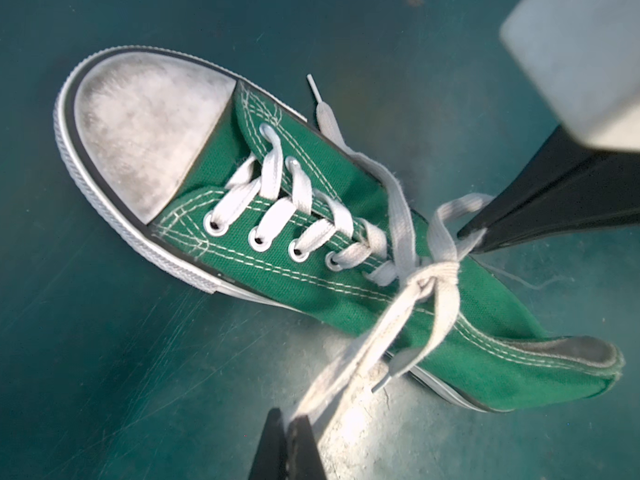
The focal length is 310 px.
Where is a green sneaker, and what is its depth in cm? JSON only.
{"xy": [240, 195], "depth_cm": 12.0}
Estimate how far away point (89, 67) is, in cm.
11.6
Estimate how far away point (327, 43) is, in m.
0.192
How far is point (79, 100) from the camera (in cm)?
11.2
